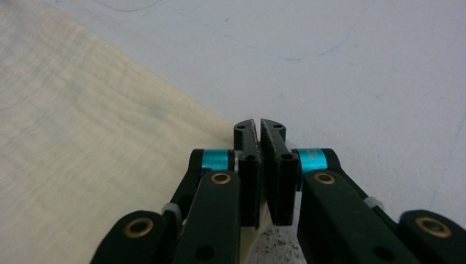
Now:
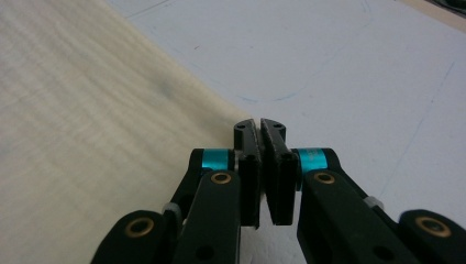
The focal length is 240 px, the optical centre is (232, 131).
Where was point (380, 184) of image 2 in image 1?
[456, 120]
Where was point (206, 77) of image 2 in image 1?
[243, 45]
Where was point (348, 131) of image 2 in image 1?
[406, 73]
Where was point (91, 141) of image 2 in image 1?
[145, 120]
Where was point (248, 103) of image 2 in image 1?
[292, 63]
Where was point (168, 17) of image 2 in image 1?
out of view
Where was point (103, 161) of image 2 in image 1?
[160, 136]
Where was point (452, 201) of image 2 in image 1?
out of view
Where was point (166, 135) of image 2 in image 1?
[216, 105]
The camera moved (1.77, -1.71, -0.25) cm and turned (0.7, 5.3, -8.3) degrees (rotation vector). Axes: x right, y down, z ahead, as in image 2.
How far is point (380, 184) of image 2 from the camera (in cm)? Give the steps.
In image 1: (456, 120)
Lens distortion: small
Corrected for the turn = (456, 120) rotated by (-0.7, -5.3, 8.3) degrees = (417, 152)
Disparity in x = 417 − 380 = 37 px
Pixels from centre = 417 − 232 = 185 px
Depth = (focal length × move right − pixels from centre × move ahead) ÷ disparity = (240 × 1.77 − 185 × (-0.25)) ÷ 37 = (424.8 − (-46.25)) ÷ 37 = 471.05 ÷ 37 = 12.7 cm
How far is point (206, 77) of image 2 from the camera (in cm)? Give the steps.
In image 1: (243, 45)
Lens distortion: small
Corrected for the turn = (243, 45) rotated by (-0.7, -5.3, 8.3) degrees = (233, 49)
Disparity in y = 49 − 77 = -28 px
Pixels from centre = 49 − 131 = -82 px
Depth = (focal length × move down − pixels from centre × move ahead) ÷ disparity = (240 × (-1.71) − (-82) × (-0.25)) ÷ (-28) = (-410.4 − 20.5) ÷ (-28) = -430.9 ÷ (-28) = 15.4 cm
